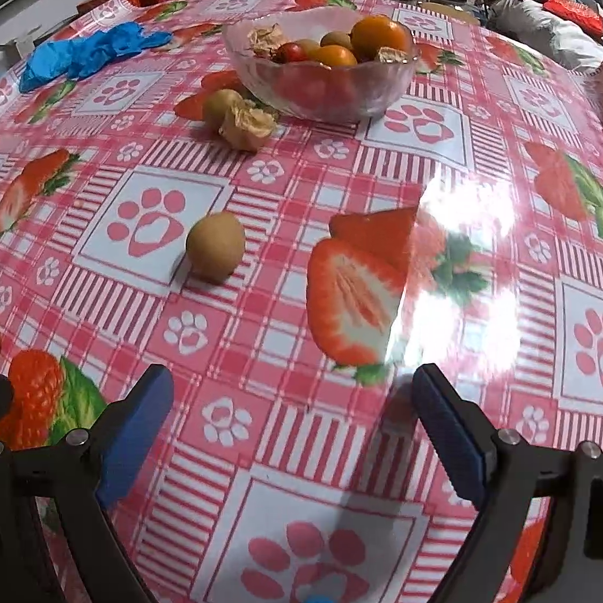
Query: Planning a pinch grasp: is the similar round brown fruit near (217, 239) narrower than the 0.01 metres finger gap? True or false?
Result: False.
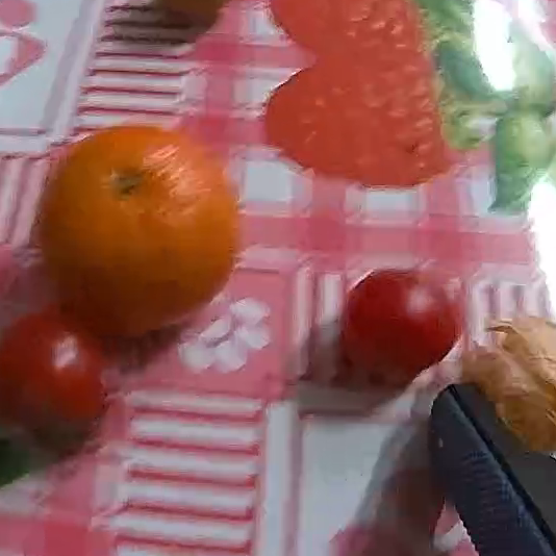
Query: Planning a pinch grasp: is the orange near (141, 227) narrower than the 0.05 metres finger gap? True or false?
Result: True.
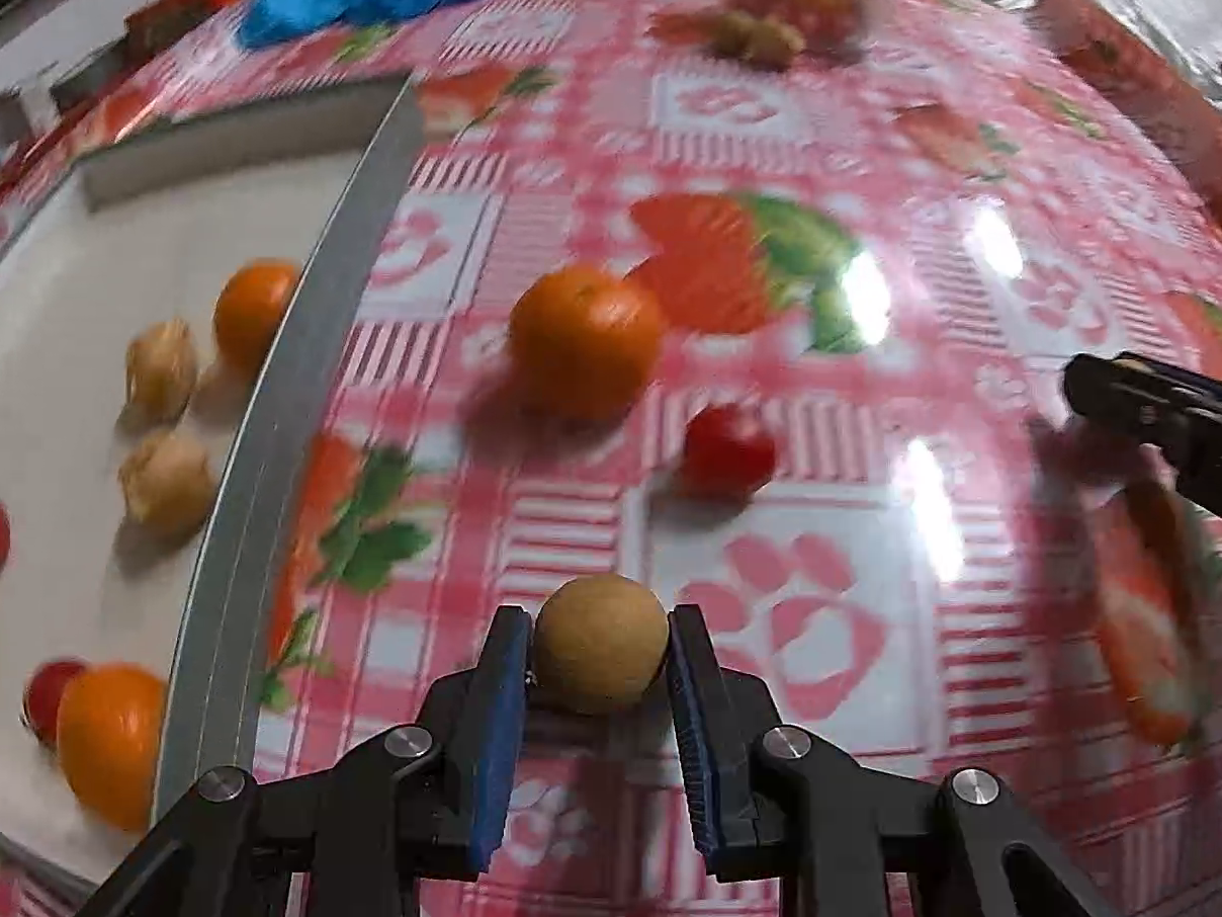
Query: Planning a pinch grasp: is the small red tomato near (730, 453) narrower than the 0.043 metres finger gap? True or false?
Result: True.
